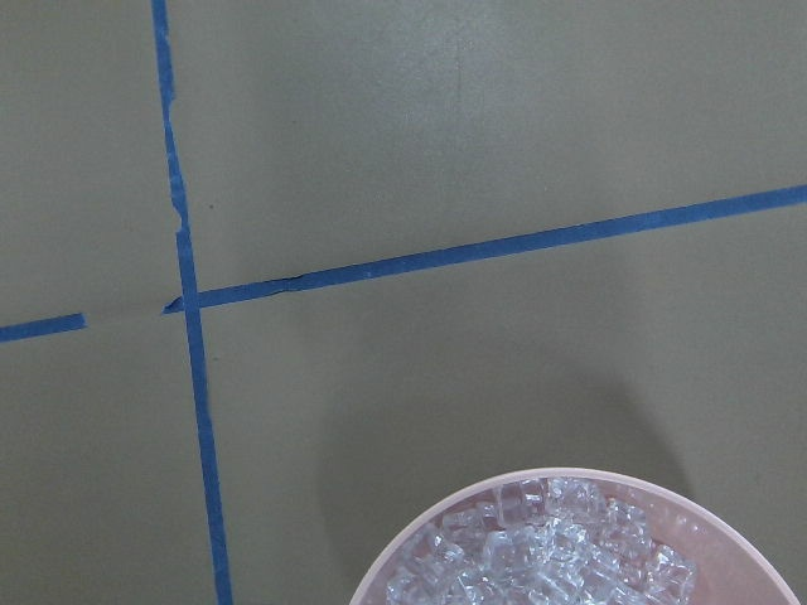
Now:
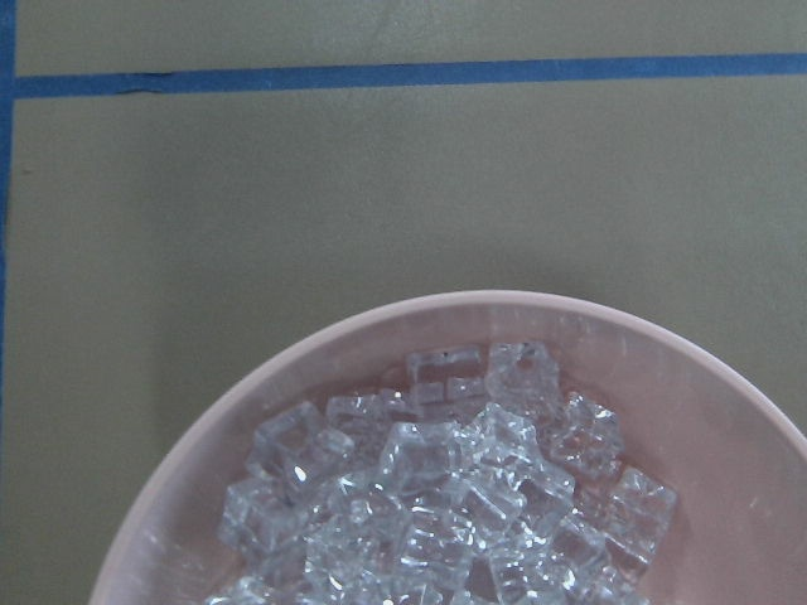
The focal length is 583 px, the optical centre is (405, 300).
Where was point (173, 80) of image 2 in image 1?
[303, 280]
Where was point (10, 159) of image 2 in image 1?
[203, 351]
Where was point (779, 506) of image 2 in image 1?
[753, 585]
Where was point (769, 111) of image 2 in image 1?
[759, 241]
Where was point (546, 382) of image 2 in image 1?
[590, 498]
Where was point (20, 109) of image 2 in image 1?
[204, 314]
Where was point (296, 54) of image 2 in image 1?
[386, 249]
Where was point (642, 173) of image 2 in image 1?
[657, 305]
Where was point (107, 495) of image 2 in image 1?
[298, 578]
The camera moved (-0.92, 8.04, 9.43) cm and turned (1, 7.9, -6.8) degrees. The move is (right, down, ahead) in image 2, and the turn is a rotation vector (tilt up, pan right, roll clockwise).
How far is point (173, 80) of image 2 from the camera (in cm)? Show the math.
In image 1: (303, 280)
Lens distortion: small
Corrected for the turn = (303, 280) rotated by (-1, -7.9, 6.8) degrees = (220, 272)
Disparity in y = 272 - 80 = 192 px
Pixels from centre = 272 - 300 = -28 px
Depth = (focal length * move down - pixels from centre * move ahead) / disparity = (583 * 8.04 - (-28) * 9.43) / 192 = (4687.32 - (-264.04)) / 192 = 4951.36 / 192 = 25.8 cm
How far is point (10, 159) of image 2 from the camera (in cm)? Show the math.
In image 1: (203, 351)
Lens distortion: small
Corrected for the turn = (203, 351) rotated by (-1, -7.9, 6.8) degrees = (102, 334)
Disparity in y = 334 - 159 = 175 px
Pixels from centre = 334 - 300 = 34 px
Depth = (focal length * move down - pixels from centre * move ahead) / disparity = (583 * 8.04 - 34 * 9.43) / 175 = (4687.32 - 320.62) / 175 = 4366.7 / 175 = 25.0 cm
